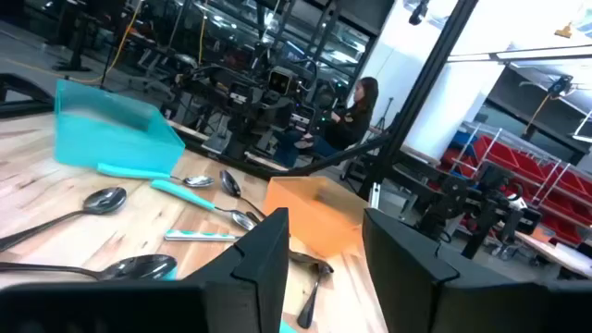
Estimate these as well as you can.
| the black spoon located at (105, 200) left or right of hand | left |
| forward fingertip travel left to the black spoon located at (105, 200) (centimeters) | 24.7 |
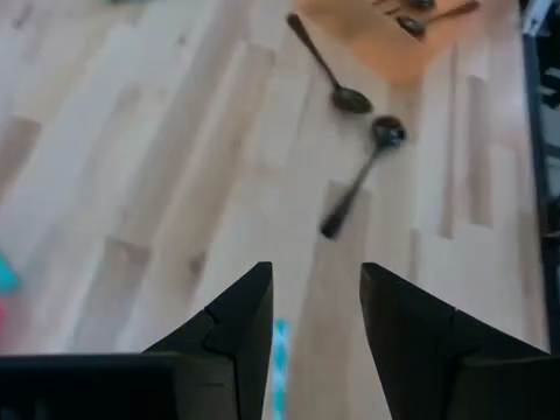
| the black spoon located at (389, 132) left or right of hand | right |
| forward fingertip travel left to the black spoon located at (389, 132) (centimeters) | 31.2 |
